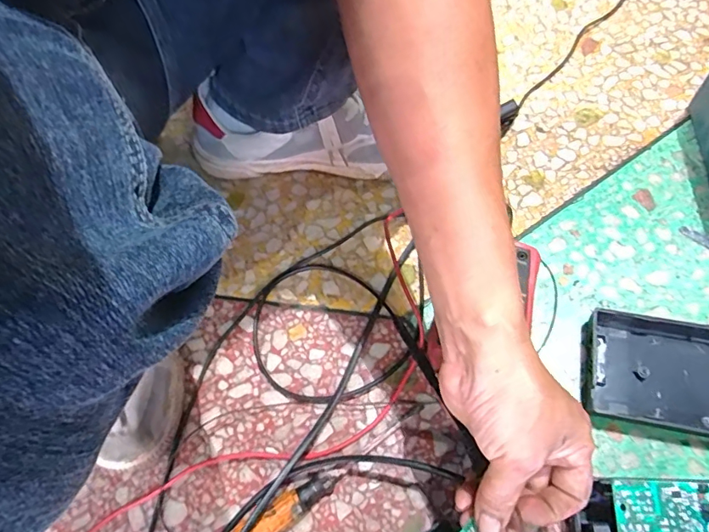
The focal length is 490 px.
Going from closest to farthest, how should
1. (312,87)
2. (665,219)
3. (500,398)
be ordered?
1. (500,398)
2. (312,87)
3. (665,219)

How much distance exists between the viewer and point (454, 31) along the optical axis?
0.806 feet

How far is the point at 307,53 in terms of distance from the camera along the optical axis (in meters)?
0.394

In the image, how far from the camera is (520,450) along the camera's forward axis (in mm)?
261

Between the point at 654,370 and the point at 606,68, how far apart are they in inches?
14.35

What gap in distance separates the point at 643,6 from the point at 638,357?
0.479 metres

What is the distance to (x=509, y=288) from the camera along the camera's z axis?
26.8 cm

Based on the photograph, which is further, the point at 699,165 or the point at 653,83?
the point at 653,83

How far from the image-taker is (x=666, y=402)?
0.384 meters

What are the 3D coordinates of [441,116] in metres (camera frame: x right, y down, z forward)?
(0.047, -0.080, 0.258)

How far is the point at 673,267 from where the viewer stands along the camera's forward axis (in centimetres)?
43.8

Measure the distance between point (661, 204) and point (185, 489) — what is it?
19.84 inches

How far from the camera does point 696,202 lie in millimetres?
469

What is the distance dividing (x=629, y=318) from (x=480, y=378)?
0.208 metres

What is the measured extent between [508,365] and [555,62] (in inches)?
18.02

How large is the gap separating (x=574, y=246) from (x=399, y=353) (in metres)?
0.198

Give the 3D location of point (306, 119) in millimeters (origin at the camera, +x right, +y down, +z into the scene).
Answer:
(-43, -133, 449)

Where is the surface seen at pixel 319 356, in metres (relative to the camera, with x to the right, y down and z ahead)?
(-0.030, 0.079, 0.432)

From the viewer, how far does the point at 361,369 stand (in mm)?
423

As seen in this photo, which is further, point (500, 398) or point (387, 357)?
point (387, 357)

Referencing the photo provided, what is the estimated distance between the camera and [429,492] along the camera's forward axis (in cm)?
37.3

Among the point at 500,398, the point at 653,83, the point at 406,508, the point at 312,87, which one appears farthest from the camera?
the point at 653,83
